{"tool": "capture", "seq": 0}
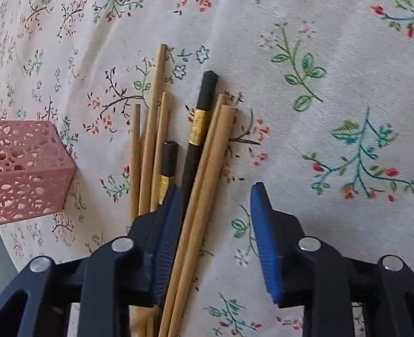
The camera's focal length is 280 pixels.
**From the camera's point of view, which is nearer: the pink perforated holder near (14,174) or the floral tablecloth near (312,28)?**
the floral tablecloth

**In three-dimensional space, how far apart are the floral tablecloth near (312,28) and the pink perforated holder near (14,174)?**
225 mm

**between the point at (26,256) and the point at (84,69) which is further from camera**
the point at (26,256)

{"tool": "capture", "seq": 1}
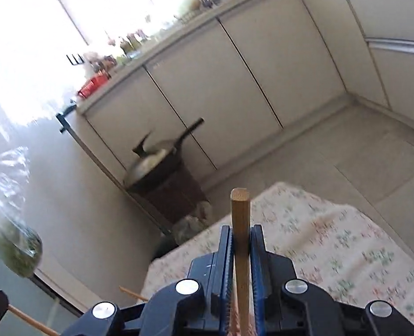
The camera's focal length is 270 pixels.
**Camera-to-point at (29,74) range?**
970 mm

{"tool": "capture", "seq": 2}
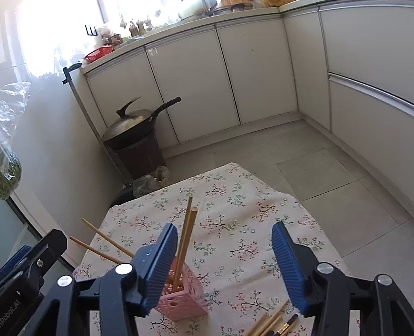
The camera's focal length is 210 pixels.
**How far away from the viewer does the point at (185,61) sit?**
1079 mm

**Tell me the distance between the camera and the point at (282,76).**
1158 mm

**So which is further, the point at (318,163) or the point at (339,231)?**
the point at (318,163)

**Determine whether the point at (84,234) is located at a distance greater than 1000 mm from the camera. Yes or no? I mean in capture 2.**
no

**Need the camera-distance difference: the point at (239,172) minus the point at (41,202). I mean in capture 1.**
691 mm

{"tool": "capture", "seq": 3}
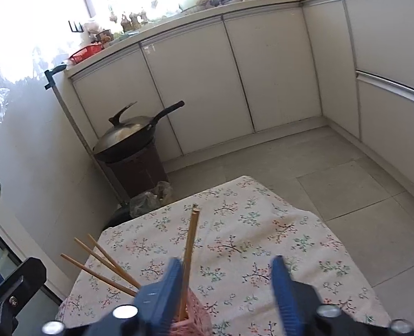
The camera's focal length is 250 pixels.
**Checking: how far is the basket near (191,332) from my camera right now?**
273 mm

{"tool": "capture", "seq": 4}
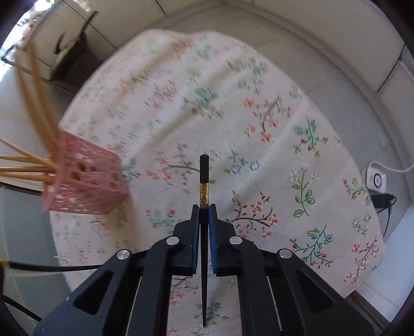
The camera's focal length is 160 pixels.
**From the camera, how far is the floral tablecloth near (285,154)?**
140 mm

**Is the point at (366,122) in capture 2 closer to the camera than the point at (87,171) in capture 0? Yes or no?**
no

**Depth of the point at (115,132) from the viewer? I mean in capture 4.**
225 mm

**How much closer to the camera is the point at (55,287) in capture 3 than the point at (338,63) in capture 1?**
637 mm

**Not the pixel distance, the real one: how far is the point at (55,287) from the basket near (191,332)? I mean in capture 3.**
452 mm

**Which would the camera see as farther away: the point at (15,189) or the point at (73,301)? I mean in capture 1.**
the point at (73,301)

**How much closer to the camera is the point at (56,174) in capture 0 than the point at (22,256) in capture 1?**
163 mm

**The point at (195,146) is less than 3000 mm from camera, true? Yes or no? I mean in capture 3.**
yes

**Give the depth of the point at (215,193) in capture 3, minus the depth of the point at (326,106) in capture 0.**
510 mm

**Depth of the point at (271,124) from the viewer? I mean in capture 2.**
1338 mm

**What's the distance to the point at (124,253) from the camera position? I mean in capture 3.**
550 mm

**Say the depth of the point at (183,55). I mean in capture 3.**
1125 mm

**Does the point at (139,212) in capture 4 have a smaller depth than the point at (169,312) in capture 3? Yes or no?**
no

